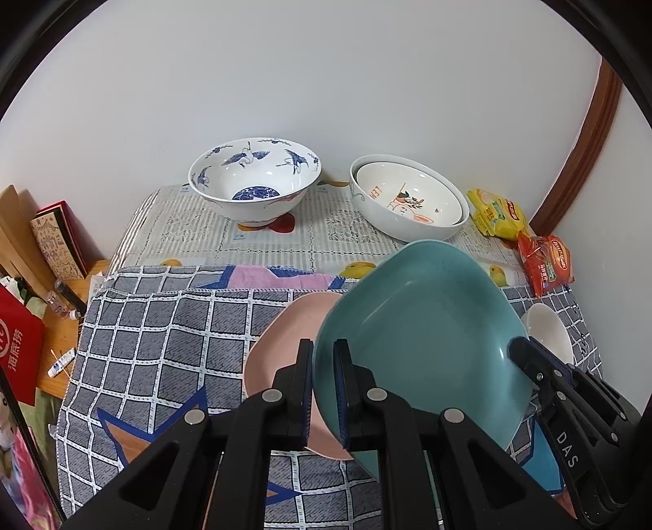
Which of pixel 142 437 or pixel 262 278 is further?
pixel 262 278

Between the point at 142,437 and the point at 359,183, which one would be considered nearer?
the point at 142,437

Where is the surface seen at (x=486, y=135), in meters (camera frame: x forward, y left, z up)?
(0.364, -0.335, 0.302)

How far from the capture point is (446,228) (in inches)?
11.65

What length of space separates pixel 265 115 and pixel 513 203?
1.760 feet

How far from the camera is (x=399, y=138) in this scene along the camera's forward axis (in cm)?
38.2

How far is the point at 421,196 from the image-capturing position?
0.41 m

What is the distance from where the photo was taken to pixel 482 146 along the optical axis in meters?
0.39

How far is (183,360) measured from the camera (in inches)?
8.15

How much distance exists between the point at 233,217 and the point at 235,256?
51 millimetres

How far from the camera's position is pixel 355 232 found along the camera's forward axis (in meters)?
0.36

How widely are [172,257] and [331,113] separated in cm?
32.8

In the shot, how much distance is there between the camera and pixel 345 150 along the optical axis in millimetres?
397

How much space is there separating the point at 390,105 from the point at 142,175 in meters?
0.47

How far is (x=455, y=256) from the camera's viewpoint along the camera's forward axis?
152 millimetres

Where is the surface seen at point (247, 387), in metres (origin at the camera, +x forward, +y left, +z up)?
(0.189, 0.062, -0.086)

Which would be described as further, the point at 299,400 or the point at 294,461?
the point at 294,461
